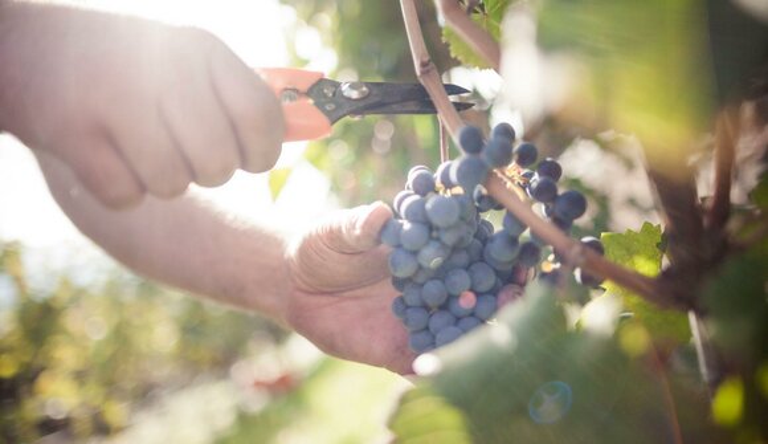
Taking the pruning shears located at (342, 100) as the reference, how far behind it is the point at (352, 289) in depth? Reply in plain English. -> Taking the pruning shears located at (342, 100) as the reference, the point at (352, 289) is farther away by 0.102 m.
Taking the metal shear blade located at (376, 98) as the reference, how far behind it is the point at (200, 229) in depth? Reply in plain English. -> Taking the metal shear blade located at (376, 98) as the reference, the point at (200, 229) is farther away by 0.231 m.
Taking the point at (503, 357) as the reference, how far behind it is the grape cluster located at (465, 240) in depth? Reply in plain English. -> Taking the point at (503, 357) as the reference, the grape cluster located at (465, 240) is farther away by 0.122 m.
